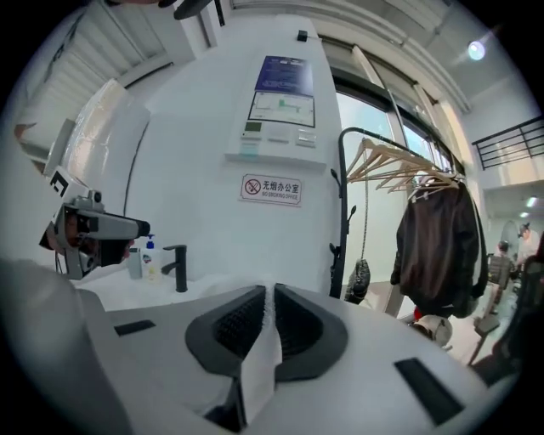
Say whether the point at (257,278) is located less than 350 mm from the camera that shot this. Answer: Nope
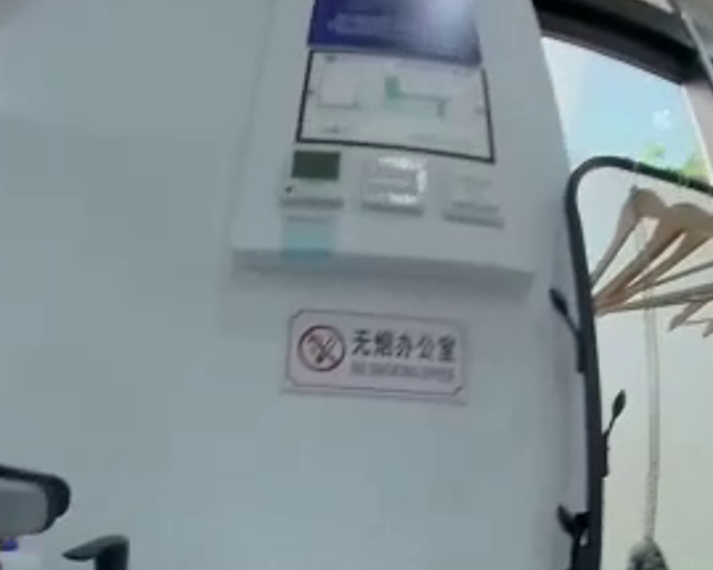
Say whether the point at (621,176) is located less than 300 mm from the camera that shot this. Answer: Nope
